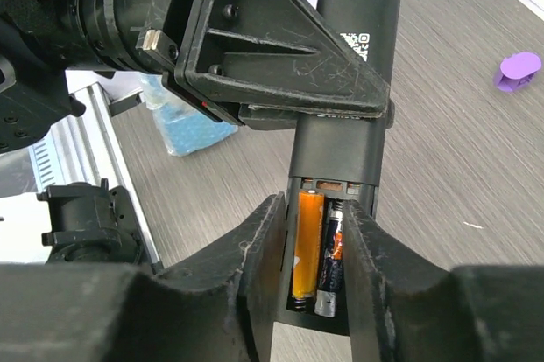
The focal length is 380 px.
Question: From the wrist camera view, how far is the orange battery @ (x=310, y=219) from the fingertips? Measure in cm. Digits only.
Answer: 0.6

